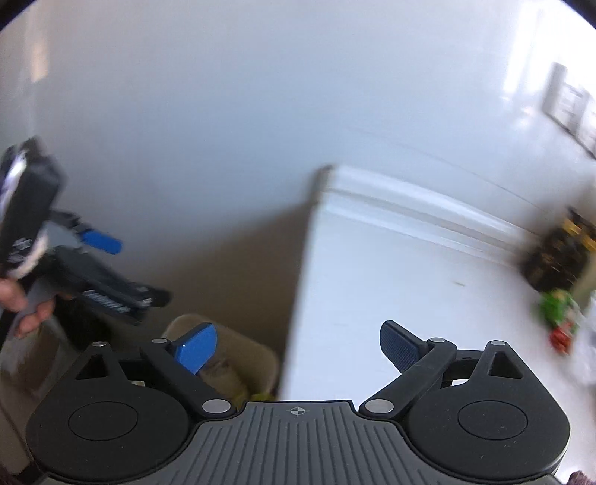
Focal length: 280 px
which is nearer, the surface at (271, 131) or the white tabletop at (391, 284)
Reply in plain English. The white tabletop at (391, 284) is closest.
Give me the direct distance from the white tabletop at (391, 284) to the surface at (271, 131). A rough figure will do. Reply in plain English. Close to 0.23 metres.
How far does the camera sit from the surface at (454, 143)? A rough figure will do. Reply in plain English. 0.29 metres.
What depth would a depth sensor at the camera report for the surface at (438, 193)? A rough figure will do. Reply in plain English. Approximately 0.33 metres.
Taking depth into account, what's the distance between the surface at (485, 71) and the surface at (440, 58)? A rough figure will do. Reply in plain English. I'd say 0.06 metres.
What distance is there between the surface at (454, 143) and the surface at (425, 275)? A rough figure will do. Reply in plain English. Estimated: 0.17 metres.
Estimate depth: the surface at (440, 58). A rough figure will do. Reply in plain English. About 0.23 metres.
